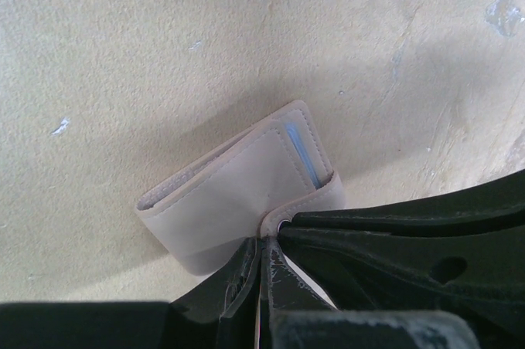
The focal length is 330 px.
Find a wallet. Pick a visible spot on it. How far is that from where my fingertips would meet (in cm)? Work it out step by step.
Where the fingertips would meet: pixel (262, 244), depth ≈ 14.8 cm
Wallet: pixel (264, 177), depth ≈ 14.0 cm
Forward = object depth - fingertip depth = 14.0 - 14.8 = -0.8 cm
Right of the fingertips ≈ 0.1 cm
Down from the fingertips ≈ -2.9 cm
Total distance = √(forward² + right² + down²) = √((-0.8)² + 0.1² + (-2.9)²) = 3.0 cm
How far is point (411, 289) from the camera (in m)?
0.087
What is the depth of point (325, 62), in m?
0.150
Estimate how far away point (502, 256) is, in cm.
7.0
